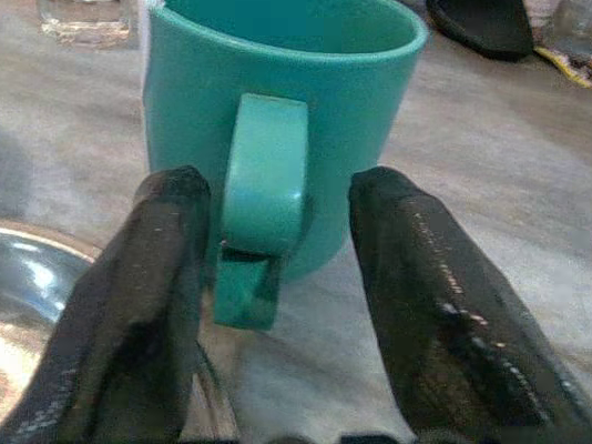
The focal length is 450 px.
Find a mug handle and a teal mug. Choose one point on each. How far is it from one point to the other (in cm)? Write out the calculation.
Mug handle: pixel (266, 174), depth ≈ 8.8 cm
Teal mug: pixel (278, 69), depth ≈ 9.7 cm
Gap across the image ≈ 2.3 cm
Depth gap = 9.7 − 8.8 = 0.9 cm
Straight-line distance = √(gap across the image² + depth gap²) = √(2.3² + 0.9²) = 2.5 cm
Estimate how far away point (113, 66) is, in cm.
28.0
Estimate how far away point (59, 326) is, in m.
0.062
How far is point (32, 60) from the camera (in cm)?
27.1
